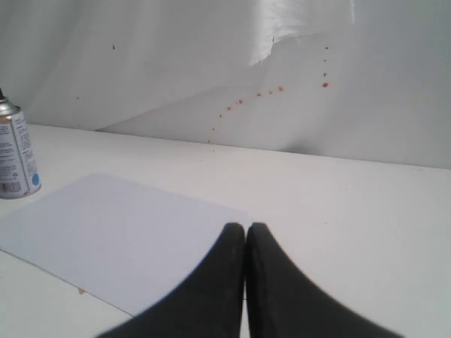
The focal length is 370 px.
How far do I shift left or right to line up with the paper at (x=122, y=239)? left 14.4 cm
Suppose you drive the end effector forward by 50 cm. Would you still come up short of the paper at (x=122, y=239)? no
